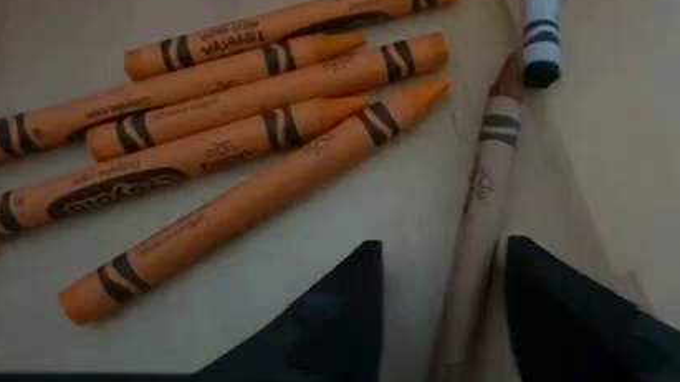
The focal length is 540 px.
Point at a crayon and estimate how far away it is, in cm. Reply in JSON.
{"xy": [162, 257], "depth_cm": 10.6}
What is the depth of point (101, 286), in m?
0.104
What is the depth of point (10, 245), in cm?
11.2
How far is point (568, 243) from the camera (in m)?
0.112
